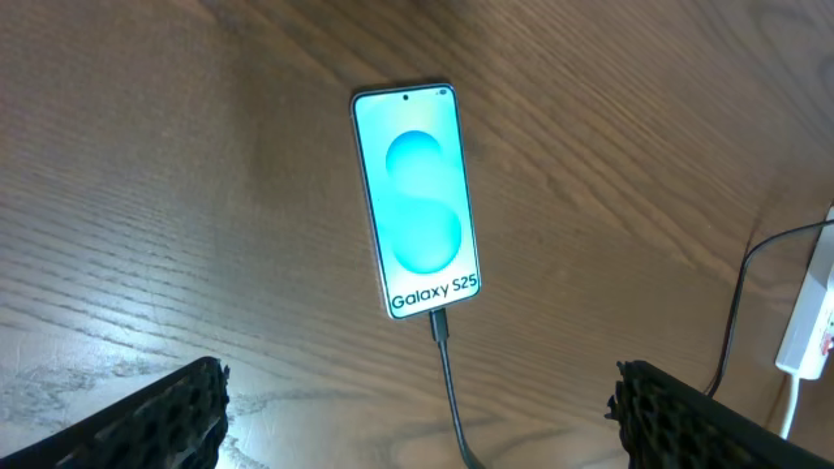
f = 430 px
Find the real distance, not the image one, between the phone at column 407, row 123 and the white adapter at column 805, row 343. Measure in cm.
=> 53.1 cm
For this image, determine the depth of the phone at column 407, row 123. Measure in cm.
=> 26.4 cm
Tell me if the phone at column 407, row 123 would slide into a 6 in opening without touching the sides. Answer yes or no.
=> yes
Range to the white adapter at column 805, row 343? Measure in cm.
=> 47.7 cm
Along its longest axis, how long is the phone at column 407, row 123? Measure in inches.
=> 5.7 in
